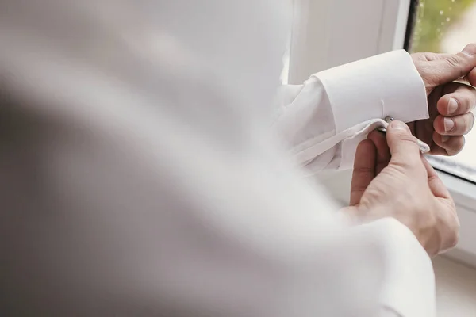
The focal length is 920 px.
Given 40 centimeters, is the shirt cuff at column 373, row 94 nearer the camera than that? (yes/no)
No

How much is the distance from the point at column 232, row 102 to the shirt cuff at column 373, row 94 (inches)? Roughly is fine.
Roughly 11 inches

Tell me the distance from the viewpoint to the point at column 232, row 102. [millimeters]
Roughly 493 millimeters

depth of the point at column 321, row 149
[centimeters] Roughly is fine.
Roughly 76 centimeters

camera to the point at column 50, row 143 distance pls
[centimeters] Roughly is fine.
Roughly 47 centimeters

